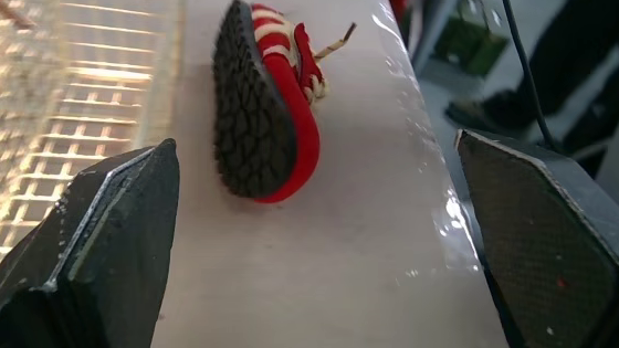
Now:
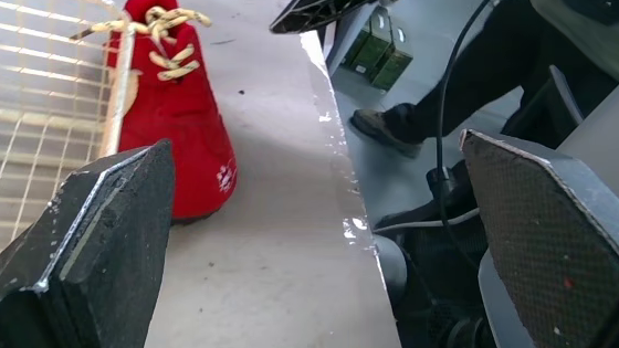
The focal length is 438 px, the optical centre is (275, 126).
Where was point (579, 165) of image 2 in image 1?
on the gripper
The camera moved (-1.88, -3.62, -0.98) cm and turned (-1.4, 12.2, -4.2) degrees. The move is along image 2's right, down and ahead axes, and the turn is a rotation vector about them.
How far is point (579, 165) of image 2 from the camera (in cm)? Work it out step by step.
In image 1: it moves with the camera, so can't triangulate
Depth by eye ~ 7.3 cm
